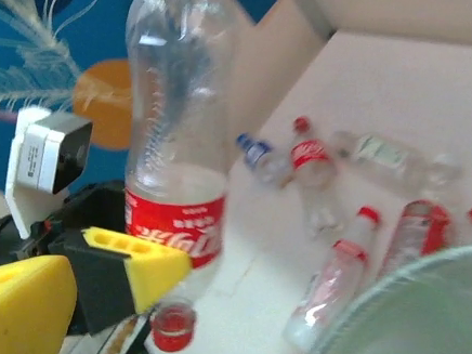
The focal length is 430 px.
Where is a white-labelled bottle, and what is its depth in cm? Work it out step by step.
Pixel: (335, 285)
Opposite edges: (294, 346), (379, 216)
Apparent span = sqrt((379 - 294)**2 + (346 - 216)**2) = 155 px
Real span ~ 20.1 cm
Distance from the camera = focal length * real span / apparent span = 430 * 20.1 / 155 = 55.8 cm
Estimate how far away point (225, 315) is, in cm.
64.9
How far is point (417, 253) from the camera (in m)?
0.479
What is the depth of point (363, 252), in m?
0.558
